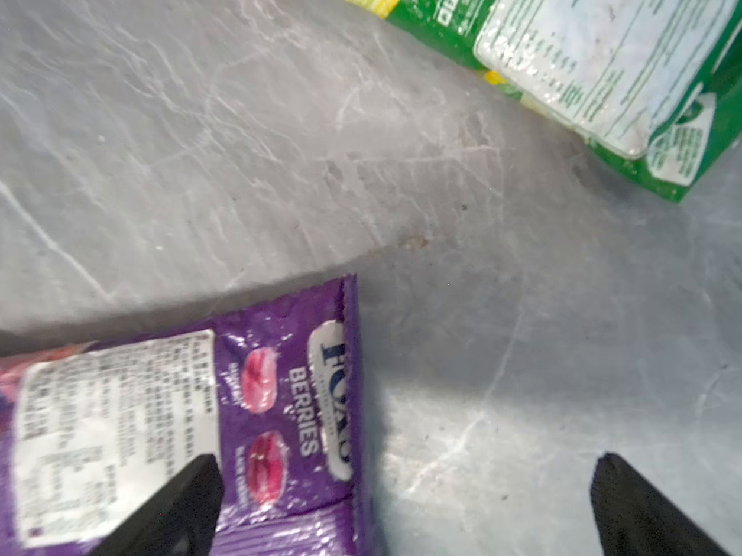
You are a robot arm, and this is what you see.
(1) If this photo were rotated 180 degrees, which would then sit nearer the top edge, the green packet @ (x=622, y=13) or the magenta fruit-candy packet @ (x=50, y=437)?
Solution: the magenta fruit-candy packet
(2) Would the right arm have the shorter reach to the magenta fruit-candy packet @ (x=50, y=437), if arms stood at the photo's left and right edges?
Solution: no
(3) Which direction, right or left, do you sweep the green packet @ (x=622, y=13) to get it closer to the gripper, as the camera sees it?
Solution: left
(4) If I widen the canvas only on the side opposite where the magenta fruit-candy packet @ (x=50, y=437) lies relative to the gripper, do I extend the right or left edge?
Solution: right
